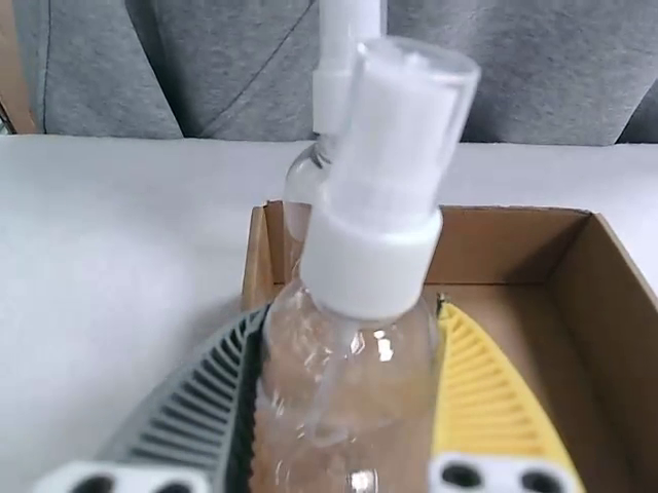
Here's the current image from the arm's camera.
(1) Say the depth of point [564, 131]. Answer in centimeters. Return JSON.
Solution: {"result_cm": 44.3}
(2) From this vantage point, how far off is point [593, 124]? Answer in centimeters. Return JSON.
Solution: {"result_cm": 43.9}
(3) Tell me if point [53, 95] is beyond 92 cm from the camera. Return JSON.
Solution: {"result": false}
